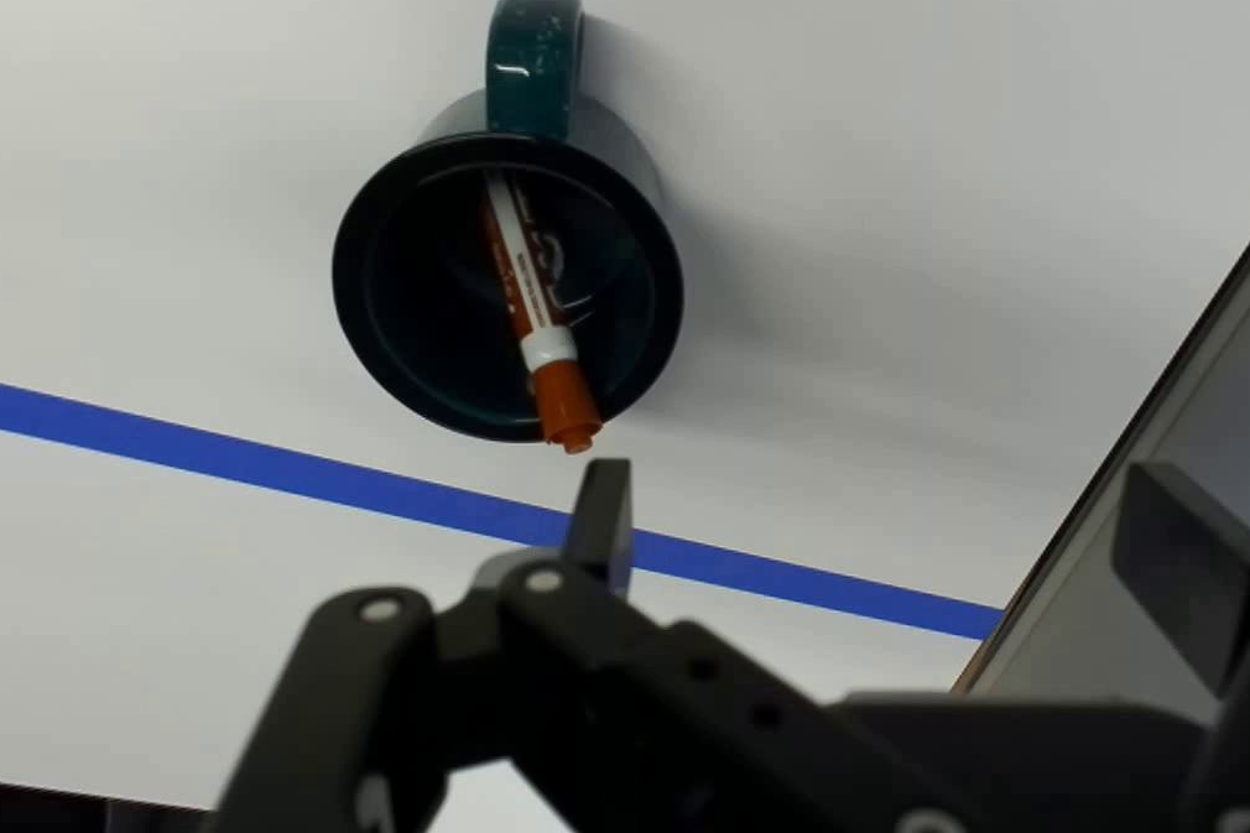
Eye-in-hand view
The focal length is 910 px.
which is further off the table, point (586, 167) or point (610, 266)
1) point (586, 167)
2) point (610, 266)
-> 1)
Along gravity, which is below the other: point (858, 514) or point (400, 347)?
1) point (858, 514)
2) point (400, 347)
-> 1)
